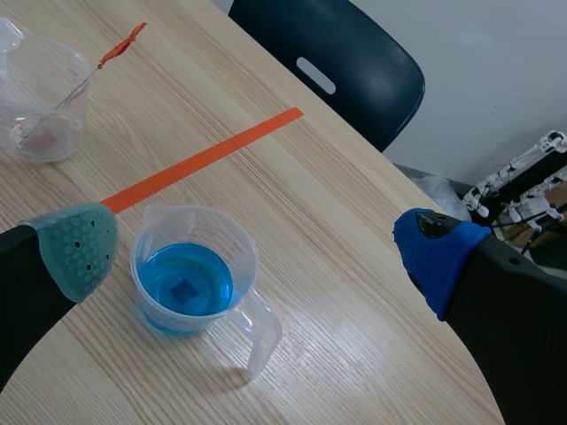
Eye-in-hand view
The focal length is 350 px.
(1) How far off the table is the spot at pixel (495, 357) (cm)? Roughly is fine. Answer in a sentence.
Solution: Its height is 27 centimetres.
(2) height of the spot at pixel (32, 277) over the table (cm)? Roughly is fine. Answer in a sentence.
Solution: Its height is 24 centimetres.
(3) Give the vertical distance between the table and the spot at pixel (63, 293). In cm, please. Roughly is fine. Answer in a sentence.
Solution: Its height is 23 centimetres.
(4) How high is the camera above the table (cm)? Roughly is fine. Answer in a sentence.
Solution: The camera is at 33 centimetres.
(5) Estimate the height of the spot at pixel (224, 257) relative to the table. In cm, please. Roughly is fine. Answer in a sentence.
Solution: Its height is 4 centimetres.
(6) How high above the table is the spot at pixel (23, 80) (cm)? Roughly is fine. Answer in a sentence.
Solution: It's 5 centimetres up.
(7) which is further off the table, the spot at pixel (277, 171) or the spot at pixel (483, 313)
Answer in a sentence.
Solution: The spot at pixel (483, 313) is higher.
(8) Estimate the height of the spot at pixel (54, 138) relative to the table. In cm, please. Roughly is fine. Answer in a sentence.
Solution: It's 4 centimetres up.
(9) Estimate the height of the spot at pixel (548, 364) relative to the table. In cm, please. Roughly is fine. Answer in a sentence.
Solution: It's 28 centimetres up.
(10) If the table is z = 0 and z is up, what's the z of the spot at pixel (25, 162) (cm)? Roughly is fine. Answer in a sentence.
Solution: Its height is 0 centimetres.
